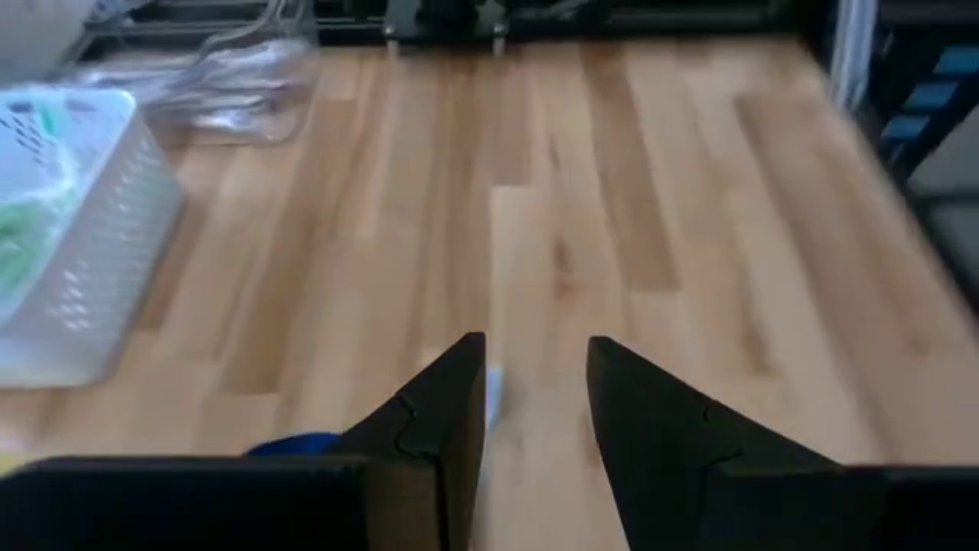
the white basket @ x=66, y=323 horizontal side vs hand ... left
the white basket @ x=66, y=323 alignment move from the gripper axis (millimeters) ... left by 255, down by 64
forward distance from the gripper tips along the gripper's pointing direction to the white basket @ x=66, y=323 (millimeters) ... 157
